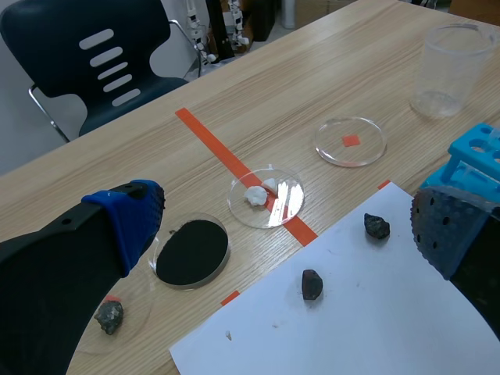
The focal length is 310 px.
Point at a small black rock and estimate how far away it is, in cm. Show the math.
Position in the image: (377, 226)
Opposite edges: (365, 226), (389, 226)
Size in the image = 389 − 365 = 24 px
Actual size ≈ 2.3 cm
Distance from the camera = focal length × actual size ÷ size in the image = 310 × 2.3 ÷ 24 = 29.7 cm
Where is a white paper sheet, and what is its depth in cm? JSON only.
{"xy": [387, 316], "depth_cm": 26.3}
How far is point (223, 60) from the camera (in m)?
1.673
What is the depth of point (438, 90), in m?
0.367
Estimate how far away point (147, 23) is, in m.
0.866
